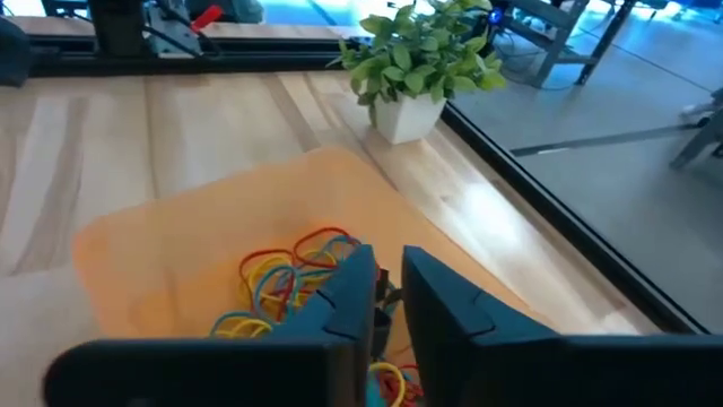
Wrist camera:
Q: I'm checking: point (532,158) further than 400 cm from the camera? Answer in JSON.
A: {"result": false}
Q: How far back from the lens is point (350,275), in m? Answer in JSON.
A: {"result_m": 0.082}
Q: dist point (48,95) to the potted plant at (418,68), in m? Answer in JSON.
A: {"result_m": 0.386}
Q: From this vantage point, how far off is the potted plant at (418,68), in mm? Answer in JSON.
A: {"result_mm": 346}
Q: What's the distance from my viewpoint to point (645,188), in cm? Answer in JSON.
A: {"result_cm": 217.9}
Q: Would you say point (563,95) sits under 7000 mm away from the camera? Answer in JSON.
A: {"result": true}
